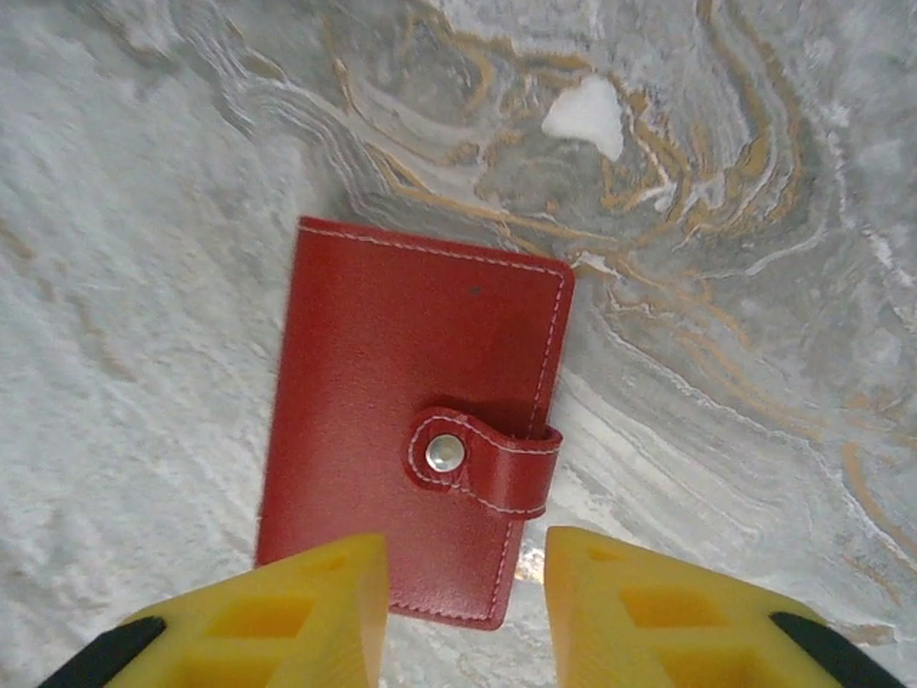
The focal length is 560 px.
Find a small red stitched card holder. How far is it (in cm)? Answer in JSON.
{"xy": [411, 436], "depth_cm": 14.4}
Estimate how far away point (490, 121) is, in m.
0.15
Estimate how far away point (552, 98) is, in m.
0.14
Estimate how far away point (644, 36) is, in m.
0.14
